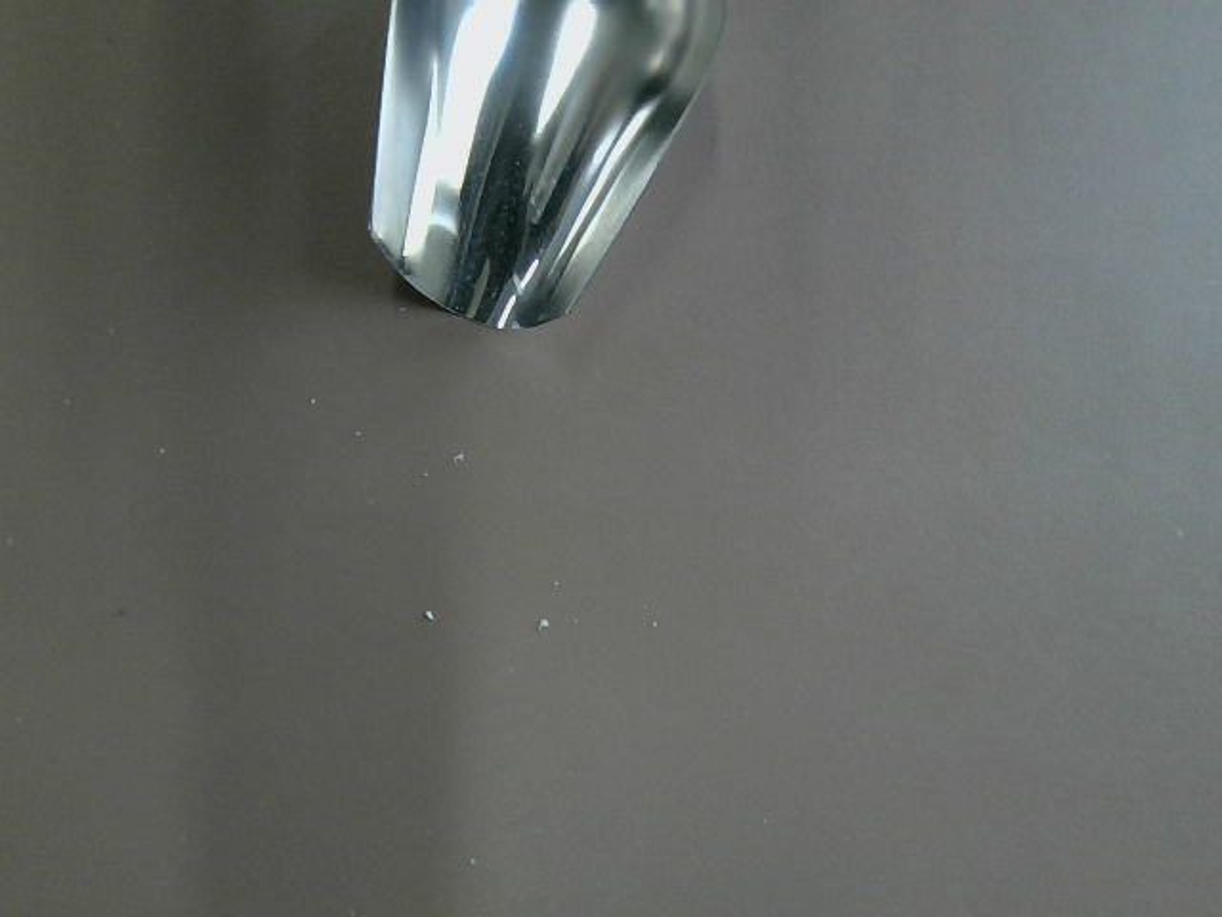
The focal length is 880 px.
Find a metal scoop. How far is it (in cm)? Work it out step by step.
Pixel: (516, 167)
Edges: (378, 142), (653, 168)
Span in pixels = √((653 − 378)² + (168 − 142)²) = 276 px
True span ≈ 8.5 cm
Distance = focal length × true span / span in pixels = 880 × 8.5 / 276 = 27.1 cm
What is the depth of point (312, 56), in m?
0.30
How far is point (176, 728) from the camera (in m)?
0.31
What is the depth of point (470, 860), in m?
0.31
